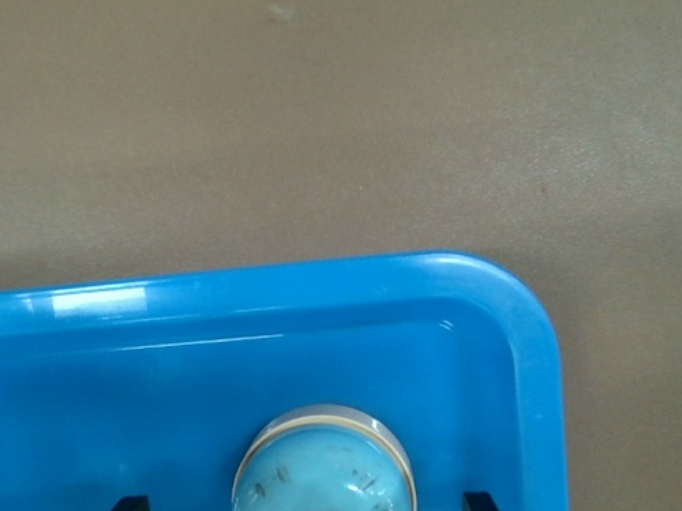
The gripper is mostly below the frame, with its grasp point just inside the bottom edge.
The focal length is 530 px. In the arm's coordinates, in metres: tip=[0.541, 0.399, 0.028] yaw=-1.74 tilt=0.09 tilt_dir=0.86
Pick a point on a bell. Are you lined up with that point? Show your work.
Bell: at (326, 506)
Where the gripper would land: (306, 503)
Offset right in the image ≈ 0.007 m
Offset up in the image ≈ 0.002 m
Image right, in the arm's axes = (cos(yaw), sin(yaw)) = (cos(-1.74), sin(-1.74)) = (-0.168, -0.986)
Image up, in the arm's axes = (-sin(yaw), cos(yaw)) = (0.986, -0.168)
Move = offset right × image right + offset up × image up = 0.007 × (-0.168, -0.986) + 0.002 × (0.986, -0.168) = (0.001, -0.007) m
Goal = tip + move = (0.541, 0.399) + (0.001, -0.007) = (0.542, 0.392) m
Length of the move = √(0.001² + (-0.007)²) = 0.007 m
Lined up (within 0.02 m)? 0.007 < 0.02, so yes
